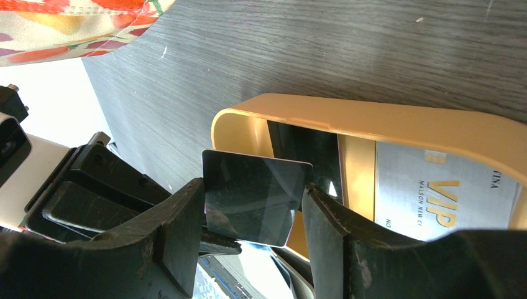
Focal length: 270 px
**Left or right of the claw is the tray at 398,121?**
right

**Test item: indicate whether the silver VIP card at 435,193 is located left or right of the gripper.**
right

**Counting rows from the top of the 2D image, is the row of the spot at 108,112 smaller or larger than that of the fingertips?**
smaller

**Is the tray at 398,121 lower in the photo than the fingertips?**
no

